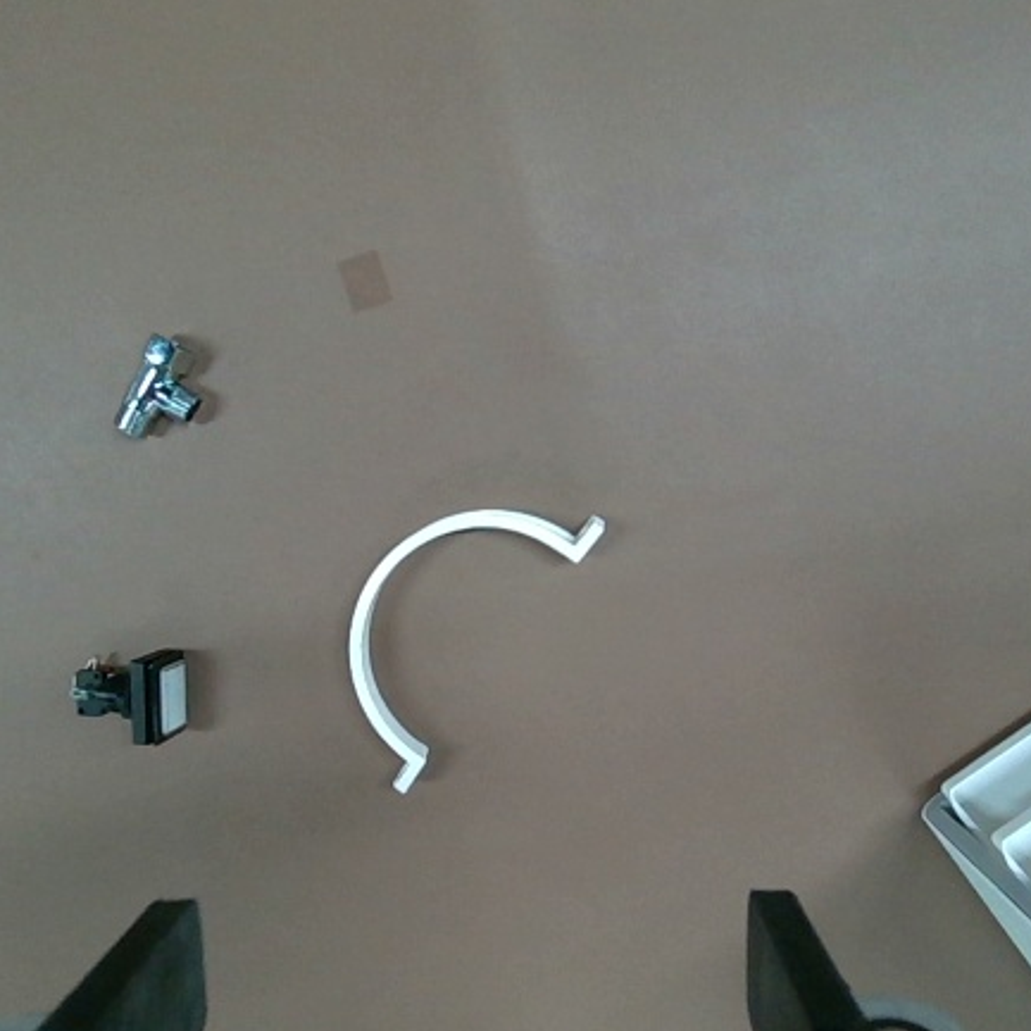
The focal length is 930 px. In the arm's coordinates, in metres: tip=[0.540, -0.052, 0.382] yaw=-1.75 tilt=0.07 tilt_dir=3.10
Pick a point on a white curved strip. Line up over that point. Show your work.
White curved strip: pixel (394, 563)
Spot straight below the gripper: (514, 568)
Gap right in the image ≈ -0.069 m
Gap up in the image ≈ 0.007 m
Image right, in the arm's axes = (cos(yaw), sin(yaw)) = (cos(-1.75), sin(-1.75)) = (-0.178, -0.984)
Image up, in the arm's axes = (-sin(yaw), cos(yaw)) = (0.984, -0.178)
Move = gap right · image right + gap up · image up = -0.069 · (-0.178, -0.984) + 0.007 · (0.984, -0.178) = (0.019, 0.067) m
New position = tip + move = (0.540, -0.052) + (0.019, 0.067) = (0.559, 0.015) m
Length of the move = √(0.019² + 0.067²) = 0.070 m
Lined up already (within 0.02 m)? 0.070 ≥ 0.02, so no
